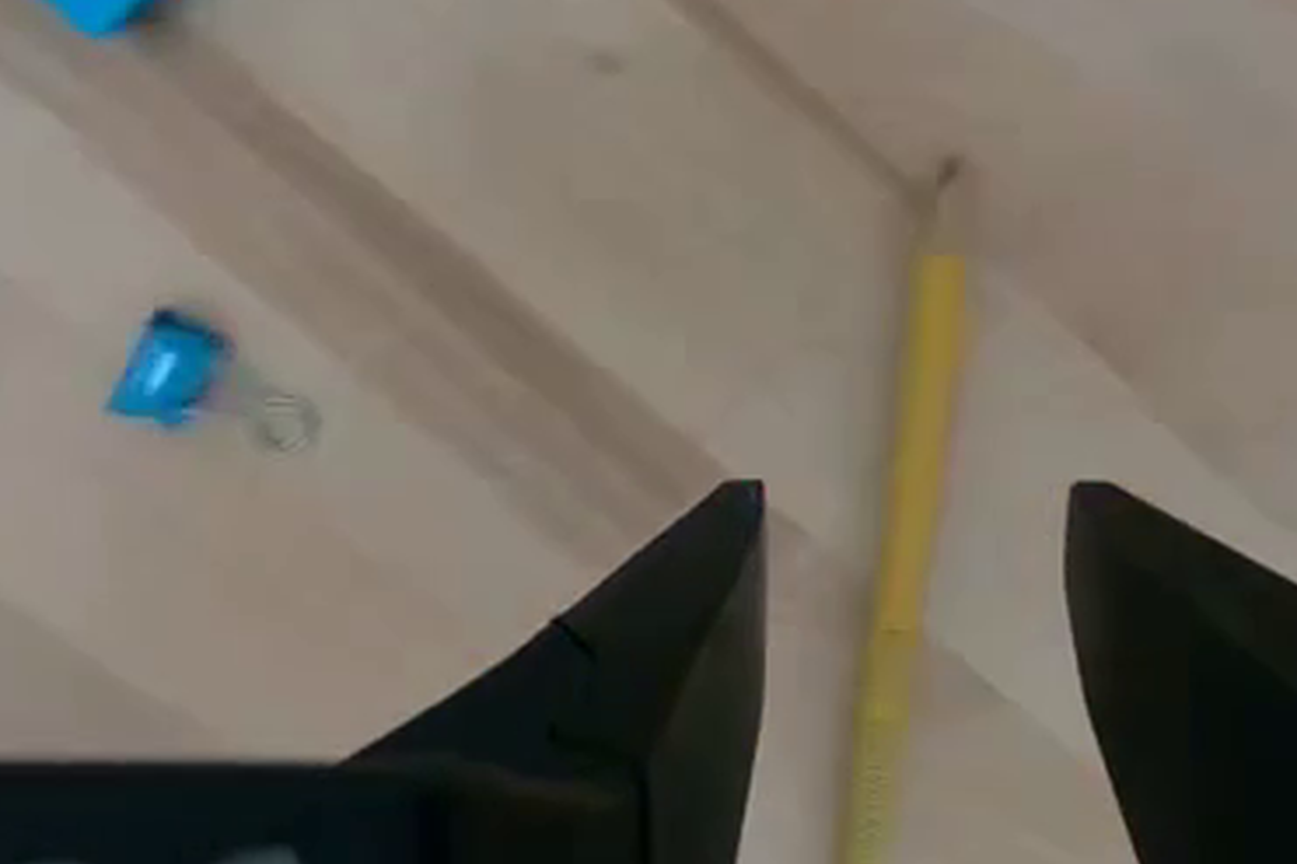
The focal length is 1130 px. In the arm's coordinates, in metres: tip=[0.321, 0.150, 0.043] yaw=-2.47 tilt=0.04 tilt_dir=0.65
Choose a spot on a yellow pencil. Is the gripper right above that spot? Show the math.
Yellow pencil: pixel (900, 508)
Where the gripper would land: (891, 338)
Offset right in the image: about 0.002 m
Offset up in the image: about -0.025 m
Image right, in the arm's axes = (cos(yaw), sin(yaw)) = (cos(-2.47), sin(-2.47)) = (-0.783, -0.622)
Image up, in the arm's axes = (-sin(yaw), cos(yaw)) = (0.622, -0.783)
Move = offset right * image right + offset up * image up = 0.002 * (-0.783, -0.622) + (-0.025) * (0.622, -0.783) = (-0.017, 0.018) m
Goal = tip + move = (0.321, 0.150) + (-0.017, 0.018) = (0.304, 0.168) m
Length of the move = sqrt((-0.017)^2 + 0.018^2) = 0.025 m
Lined up (within 0.02 m)? 0.025 >= 0.02, so no
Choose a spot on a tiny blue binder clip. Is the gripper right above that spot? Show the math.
Tiny blue binder clip: pixel (180, 369)
Where the gripper would land: (891, 338)
Offset right in the image: about -0.099 m
Offset up in the image: about -0.003 m
Image right, in the arm's axes = (cos(yaw), sin(yaw)) = (cos(-2.47), sin(-2.47)) = (-0.783, -0.622)
Image up, in the arm's axes = (-sin(yaw), cos(yaw)) = (0.622, -0.783)
Move = offset right * image right + offset up * image up = -0.099 * (-0.783, -0.622) + (-0.003) * (0.622, -0.783) = (0.076, 0.064) m
Goal = tip + move = (0.321, 0.150) + (0.076, 0.064) = (0.397, 0.214) m
Length of the move = sqrt(0.076^2 + 0.064^2) = 0.099 m
Lined up (within 0.02 m)? 0.099 >= 0.02, so no
